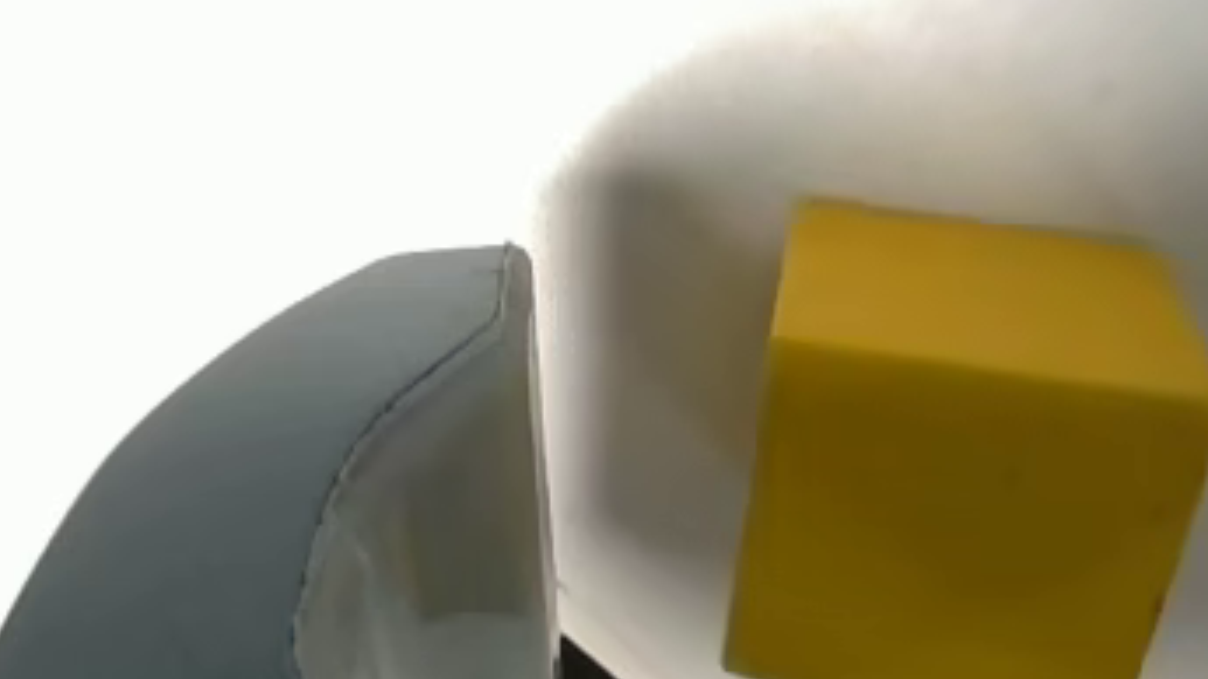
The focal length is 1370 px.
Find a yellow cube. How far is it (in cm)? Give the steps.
Location: (996, 400)
Endpoints: (760, 437), (1196, 504)
Span in the image = sqrt((1196 - 760)^2 + (504 - 437)^2) = 441 px
Real span ≈ 3.9 cm
Distance from the camera = focal length * real span / span in the image = 1370 * 3.9 / 441 = 12.1 cm
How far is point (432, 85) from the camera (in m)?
0.163
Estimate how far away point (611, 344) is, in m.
0.174
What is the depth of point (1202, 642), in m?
0.174
